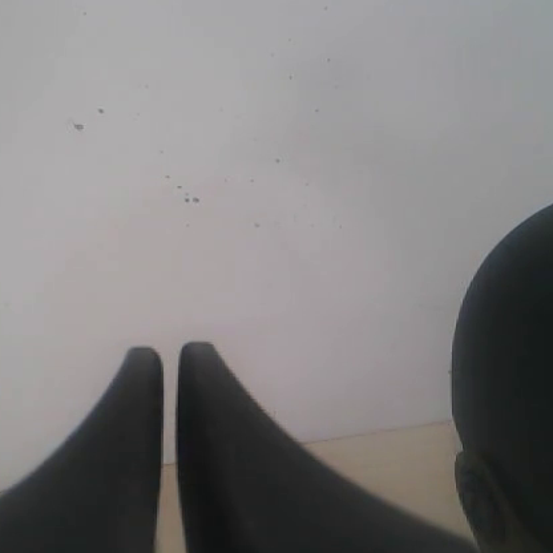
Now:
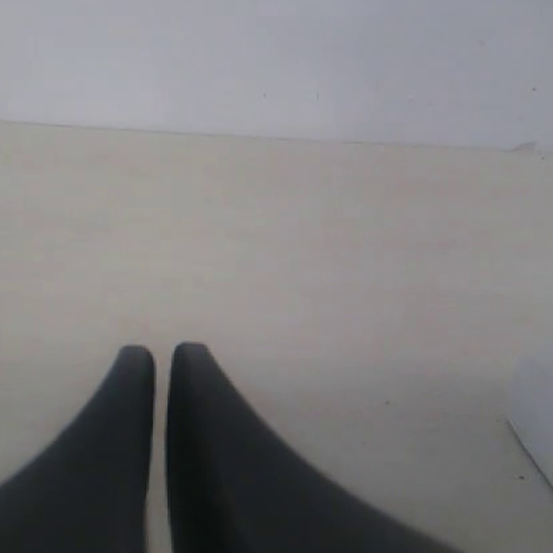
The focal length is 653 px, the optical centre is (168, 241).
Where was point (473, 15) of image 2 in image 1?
[380, 339]
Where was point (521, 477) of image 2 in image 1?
out of view
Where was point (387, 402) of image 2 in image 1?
out of view
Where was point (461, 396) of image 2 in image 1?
out of view
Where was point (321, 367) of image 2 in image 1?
out of view
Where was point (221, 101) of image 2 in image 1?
hidden
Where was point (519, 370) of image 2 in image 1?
out of view
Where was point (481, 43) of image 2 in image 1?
[393, 357]
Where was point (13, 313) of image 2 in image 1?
out of view
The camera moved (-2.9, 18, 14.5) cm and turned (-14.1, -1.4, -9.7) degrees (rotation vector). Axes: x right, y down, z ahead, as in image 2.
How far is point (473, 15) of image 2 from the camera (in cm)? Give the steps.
In image 1: (380, 339)
Lens distortion: small
Corrected for the turn = (380, 339) rotated by (14.1, 1.4, 9.7) degrees = (389, 214)
Disparity in y = 214 - 15 = 199 px
Pixels from centre = 214 - 241 = -27 px
Depth = (focal length * move down - pixels from centre * move ahead) / disparity = (653 * 18 - (-27) * 14.5) / 199 = (11754 - (-391.5)) / 199 = 12145.5 / 199 = 61.0 cm
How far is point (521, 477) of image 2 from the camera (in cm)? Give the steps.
In image 1: out of view, so can't triangulate
Estimated depth ≈ 32.8 cm
